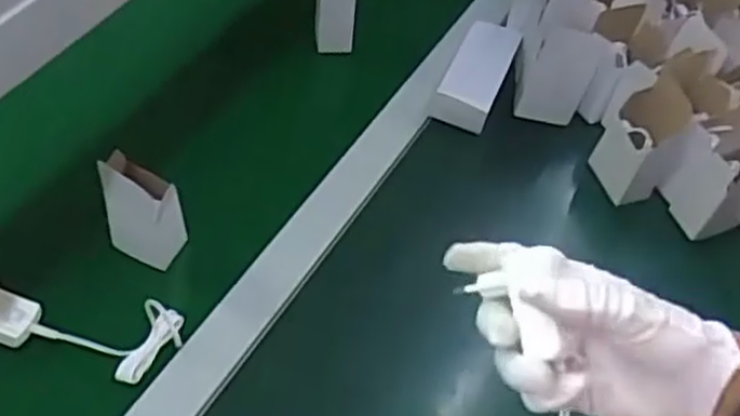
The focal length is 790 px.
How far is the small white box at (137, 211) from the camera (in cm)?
75.2
